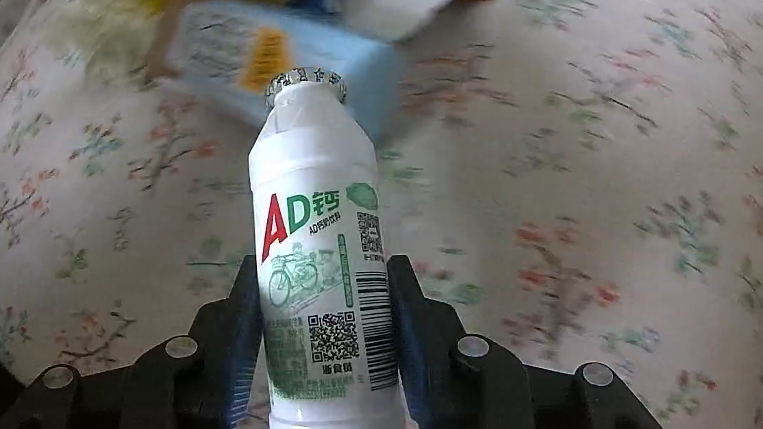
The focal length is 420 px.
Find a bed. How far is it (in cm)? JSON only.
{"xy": [634, 123], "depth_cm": 16.9}
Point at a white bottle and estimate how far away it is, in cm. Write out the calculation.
Position in the image: (322, 282)
Opposite edges: (258, 288), (388, 273)
Apparent span = √((388 − 258)² + (288 − 273)²) = 131 px
True span ≈ 3.1 cm
Depth = focal length × true span ÷ apparent span = 420 × 3.1 ÷ 131 = 9.9 cm
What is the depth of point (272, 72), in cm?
16.8
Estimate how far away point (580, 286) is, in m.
0.143
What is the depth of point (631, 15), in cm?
19.8
